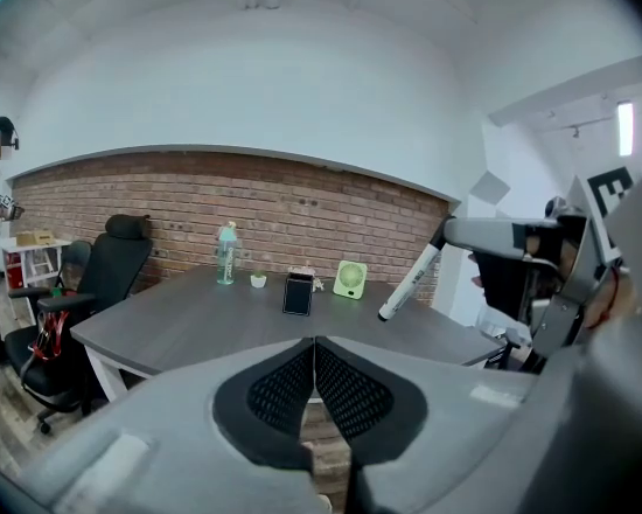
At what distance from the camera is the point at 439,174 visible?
40.65 inches

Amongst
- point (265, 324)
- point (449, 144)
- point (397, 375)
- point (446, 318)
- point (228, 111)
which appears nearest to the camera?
point (397, 375)

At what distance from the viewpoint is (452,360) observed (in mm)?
370

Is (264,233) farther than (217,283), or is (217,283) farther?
(264,233)

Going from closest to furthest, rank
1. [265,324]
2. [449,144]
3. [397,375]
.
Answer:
[397,375] → [265,324] → [449,144]

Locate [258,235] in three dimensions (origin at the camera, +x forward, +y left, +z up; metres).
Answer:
(1.007, 0.371, 0.128)

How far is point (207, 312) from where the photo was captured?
46.4 cm

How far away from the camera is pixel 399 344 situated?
451 millimetres

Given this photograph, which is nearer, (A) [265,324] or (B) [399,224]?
(A) [265,324]

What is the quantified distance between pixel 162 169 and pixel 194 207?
14.31 inches

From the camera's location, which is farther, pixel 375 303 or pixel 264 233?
pixel 264 233

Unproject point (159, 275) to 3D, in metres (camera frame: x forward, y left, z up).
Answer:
(0.909, 1.054, -0.126)

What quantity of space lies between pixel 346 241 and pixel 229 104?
108.8 centimetres

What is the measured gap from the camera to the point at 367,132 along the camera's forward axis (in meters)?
0.900

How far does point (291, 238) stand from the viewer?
104.8cm

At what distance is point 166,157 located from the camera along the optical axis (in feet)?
2.674

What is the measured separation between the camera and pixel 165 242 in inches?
35.22

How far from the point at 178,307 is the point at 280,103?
3.615 ft

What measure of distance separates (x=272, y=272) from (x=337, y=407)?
3.292ft

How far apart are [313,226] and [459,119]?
5.014ft

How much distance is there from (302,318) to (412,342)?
1.129 ft

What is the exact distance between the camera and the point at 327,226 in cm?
107.9

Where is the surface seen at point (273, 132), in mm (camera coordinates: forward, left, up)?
(811, 255, 671)
